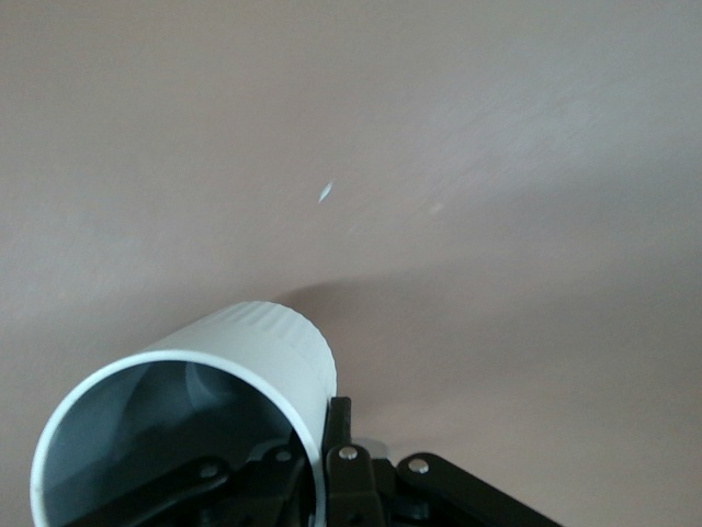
**Range to the point at 635,423? Answer in centimeters.**
25.3 centimetres

**Is the point at 409,392 less than 49 centimetres away from where the picture was taken?**
Yes

**Okay, the point at 271,393 versus the point at 505,372: which one's closer to the camera?**
The point at 271,393

**Given 10 centimetres, is the point at 659,272 nearer the camera than that?**
No

**How long would a straight line from the point at 563,42 to the point at 271,393 be? Answer in centimeters.**
23.9 centimetres

**need distance the point at 505,372 to the point at 659,272
Answer in centimeters.**
10.7 centimetres

**Range to the point at 563,42? Answer in centimeters.**
23.2 centimetres

**What's the as-the-crow-flies distance from the point at 409,392 to the point at 635,423? Answer in centimeters.**
13.9 centimetres

